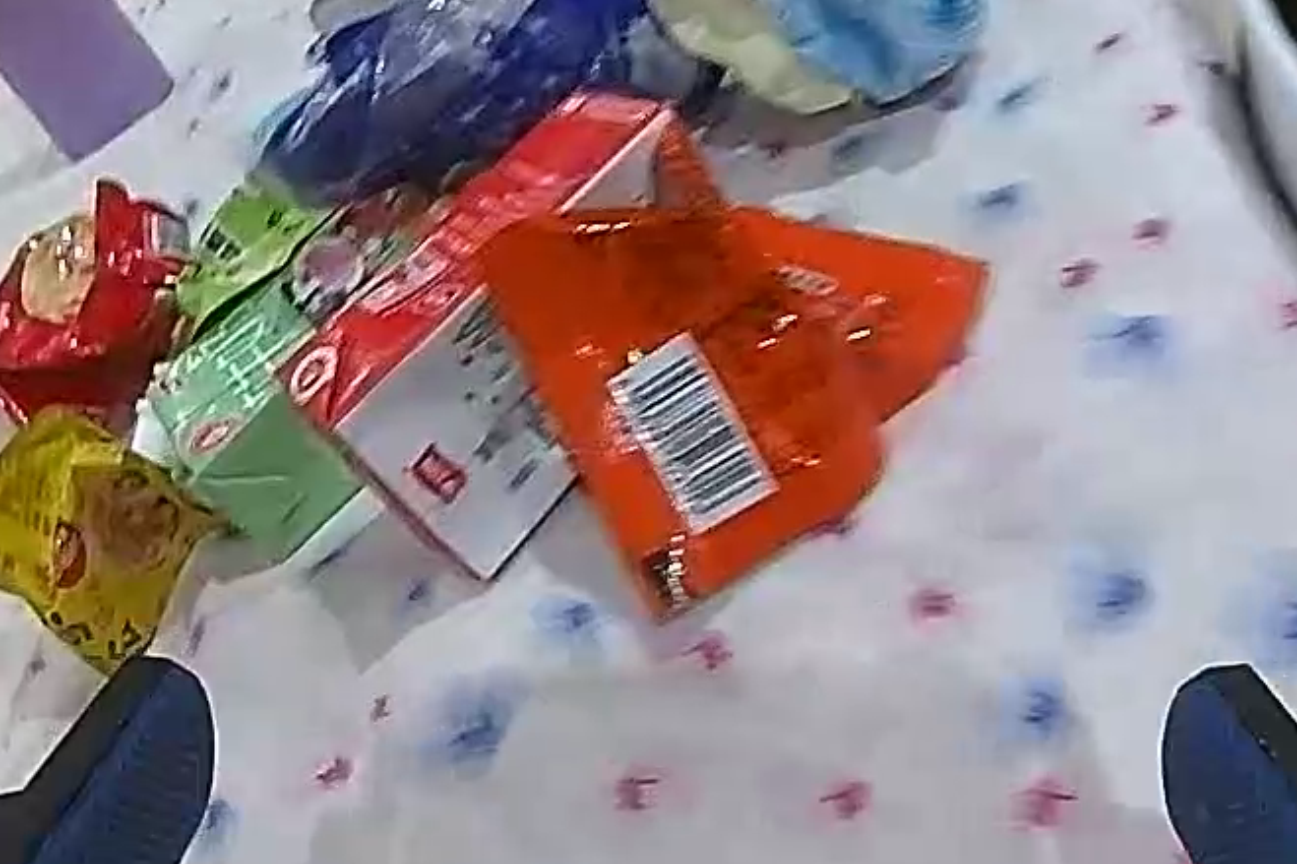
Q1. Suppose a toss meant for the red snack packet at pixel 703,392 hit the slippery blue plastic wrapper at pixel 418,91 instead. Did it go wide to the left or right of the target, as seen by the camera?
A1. Left

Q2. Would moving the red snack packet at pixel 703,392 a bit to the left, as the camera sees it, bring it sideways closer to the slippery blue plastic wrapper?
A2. Yes

